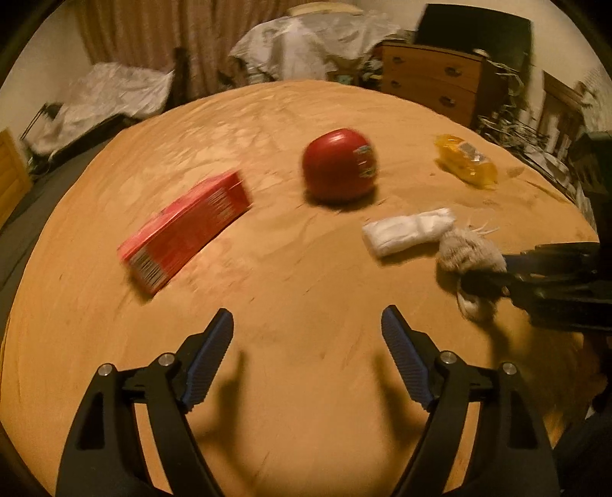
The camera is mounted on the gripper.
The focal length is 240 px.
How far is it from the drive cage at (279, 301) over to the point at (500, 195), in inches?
not in view
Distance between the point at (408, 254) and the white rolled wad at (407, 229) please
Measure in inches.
0.9
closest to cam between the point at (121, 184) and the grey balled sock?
grey balled sock
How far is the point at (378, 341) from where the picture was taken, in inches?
5.3
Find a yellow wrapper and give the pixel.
(465, 161)
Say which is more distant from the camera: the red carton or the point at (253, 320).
red carton
